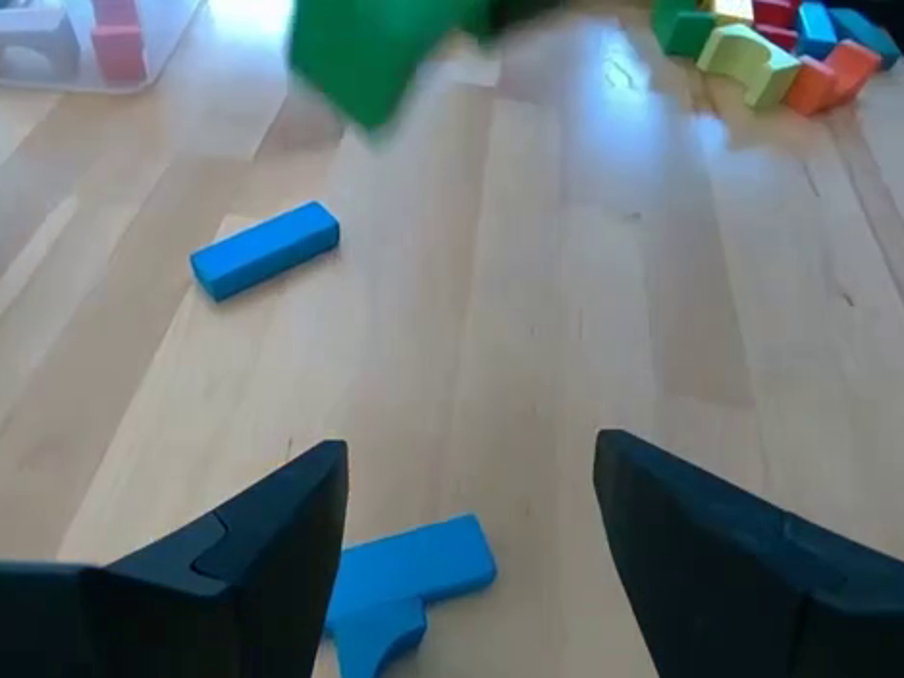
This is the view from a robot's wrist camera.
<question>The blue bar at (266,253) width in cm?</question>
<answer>2.9 cm</answer>
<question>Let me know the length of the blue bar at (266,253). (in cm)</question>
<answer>7.9 cm</answer>
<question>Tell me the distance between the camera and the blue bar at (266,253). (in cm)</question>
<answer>31.6 cm</answer>
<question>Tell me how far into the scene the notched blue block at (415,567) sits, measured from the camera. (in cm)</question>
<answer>22.7 cm</answer>
